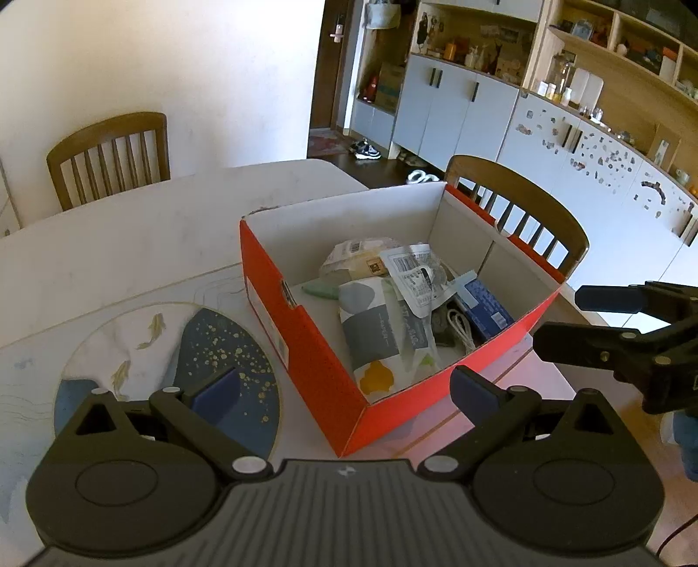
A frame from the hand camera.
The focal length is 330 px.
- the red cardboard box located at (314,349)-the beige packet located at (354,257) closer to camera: the red cardboard box
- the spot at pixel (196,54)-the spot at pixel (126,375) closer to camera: the spot at pixel (126,375)
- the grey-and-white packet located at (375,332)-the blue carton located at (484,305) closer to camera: the grey-and-white packet
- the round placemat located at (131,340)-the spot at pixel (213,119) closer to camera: the round placemat located at (131,340)
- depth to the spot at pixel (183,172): 110 centimetres
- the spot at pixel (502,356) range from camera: 36 centimetres
